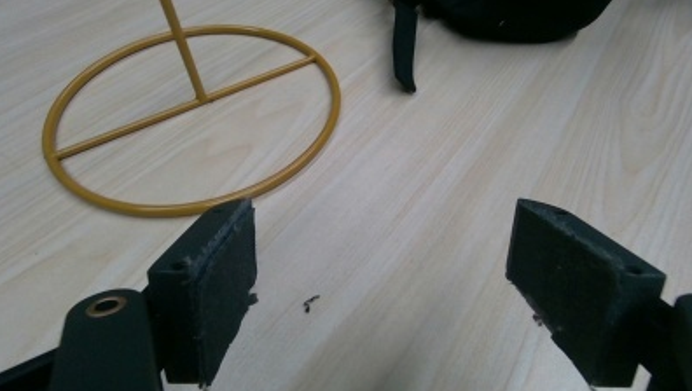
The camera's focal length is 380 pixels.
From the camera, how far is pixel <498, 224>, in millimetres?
172
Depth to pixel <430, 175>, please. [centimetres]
18.9
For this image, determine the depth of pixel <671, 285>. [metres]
0.153
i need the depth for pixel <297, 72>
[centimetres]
23.9
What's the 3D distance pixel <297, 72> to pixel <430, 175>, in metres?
0.111
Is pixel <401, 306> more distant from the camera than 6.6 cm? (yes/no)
yes
